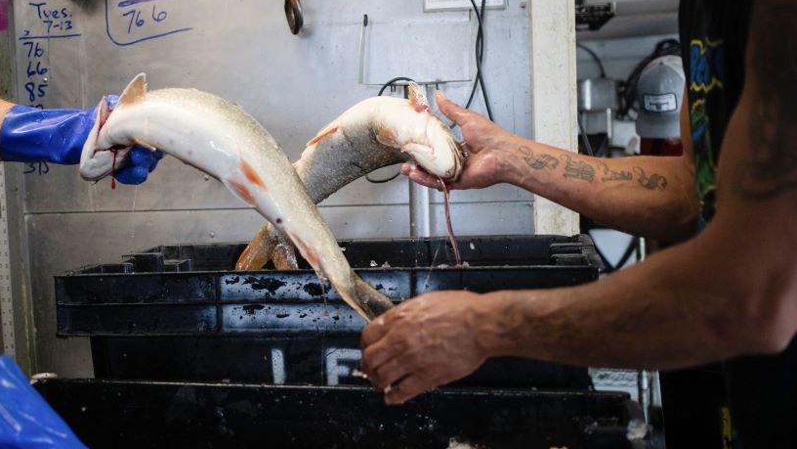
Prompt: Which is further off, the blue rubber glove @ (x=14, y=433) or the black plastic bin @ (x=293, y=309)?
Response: The black plastic bin.

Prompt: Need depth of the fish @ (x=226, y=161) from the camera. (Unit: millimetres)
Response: About 1705 mm.

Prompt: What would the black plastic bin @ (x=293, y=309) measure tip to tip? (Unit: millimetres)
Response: About 804 mm.

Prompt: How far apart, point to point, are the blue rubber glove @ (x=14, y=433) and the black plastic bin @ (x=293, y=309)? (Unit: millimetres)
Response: About 489 mm.

